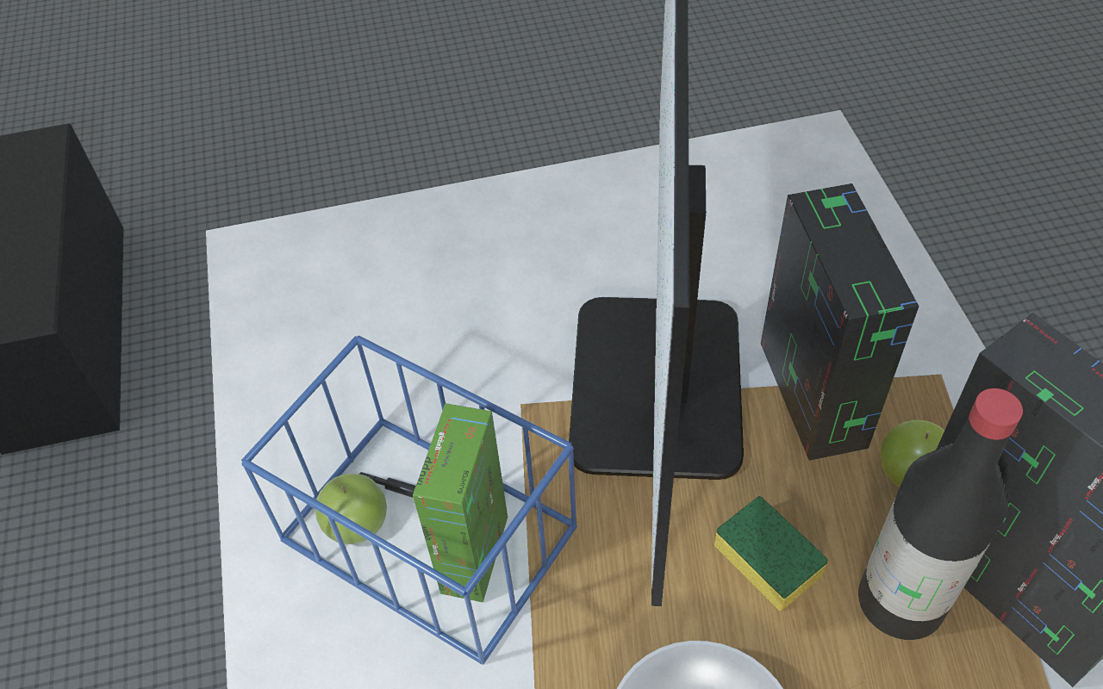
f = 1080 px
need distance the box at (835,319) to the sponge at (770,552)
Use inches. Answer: 8.5 in
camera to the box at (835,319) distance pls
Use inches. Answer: 35.7 in
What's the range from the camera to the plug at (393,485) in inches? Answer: 40.9 in
